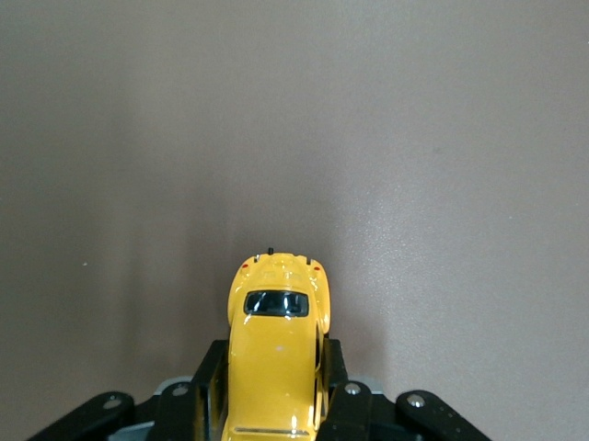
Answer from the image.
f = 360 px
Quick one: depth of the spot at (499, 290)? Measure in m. roughly 0.170 m
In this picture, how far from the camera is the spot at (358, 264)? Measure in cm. roughly 17.4 cm
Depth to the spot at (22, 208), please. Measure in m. roughly 0.182 m
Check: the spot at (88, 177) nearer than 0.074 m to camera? no
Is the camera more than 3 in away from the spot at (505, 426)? yes
